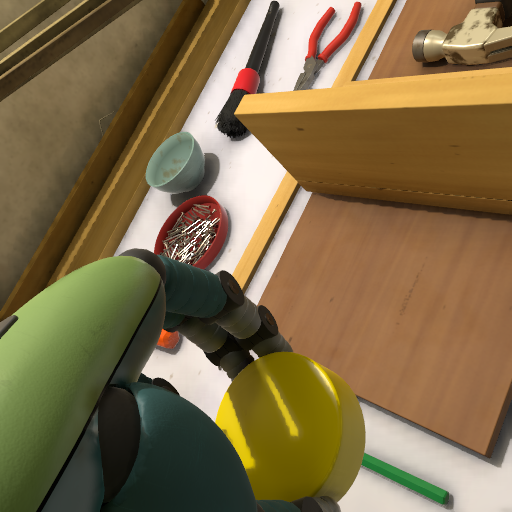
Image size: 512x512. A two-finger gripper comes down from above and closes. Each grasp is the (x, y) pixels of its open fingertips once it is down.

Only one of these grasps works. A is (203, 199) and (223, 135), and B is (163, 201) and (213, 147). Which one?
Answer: B

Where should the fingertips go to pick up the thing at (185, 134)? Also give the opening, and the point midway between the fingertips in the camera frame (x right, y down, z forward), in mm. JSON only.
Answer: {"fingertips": [[162, 203], [211, 143]], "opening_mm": 90, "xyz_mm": [-80, -96, 554]}

